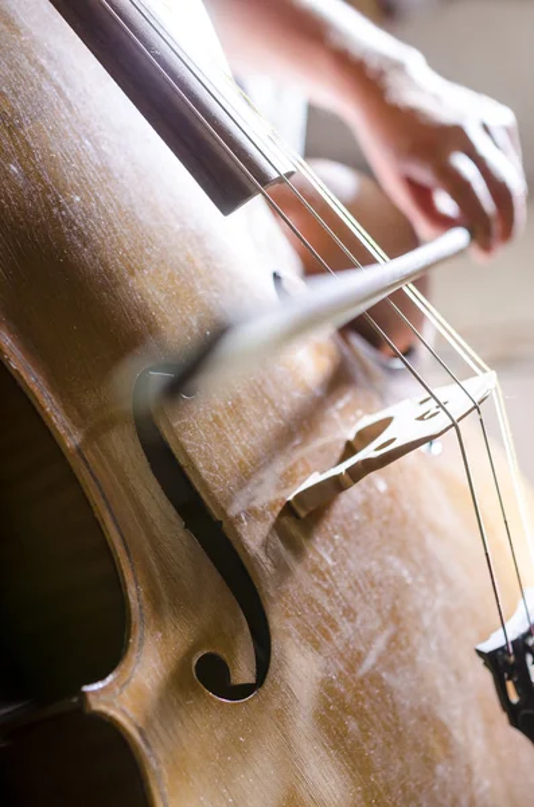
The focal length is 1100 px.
(1) Tell me the distance between the camera and the f-hole seen at <205, 537>.
Solution: 16 inches
(2) Tell me the distance between the camera and the cello bridge.
Solution: 17 inches
(3) Which is larger in absolute terms, the cello bridge or the f-hole seen at <205, 537>?
Solution: The f-hole
